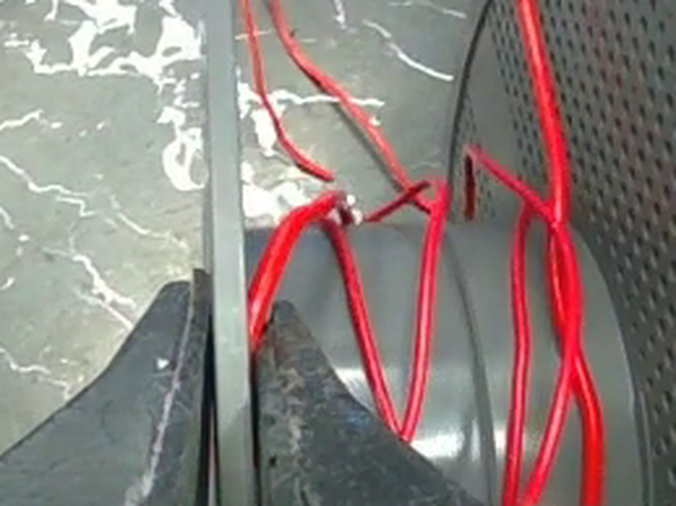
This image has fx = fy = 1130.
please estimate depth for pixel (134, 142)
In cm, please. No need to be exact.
45 cm

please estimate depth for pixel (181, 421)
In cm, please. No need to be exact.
10 cm

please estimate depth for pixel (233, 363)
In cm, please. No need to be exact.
12 cm

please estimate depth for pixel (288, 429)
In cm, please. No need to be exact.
10 cm

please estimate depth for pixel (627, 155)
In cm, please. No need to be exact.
17 cm

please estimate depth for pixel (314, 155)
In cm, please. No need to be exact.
45 cm

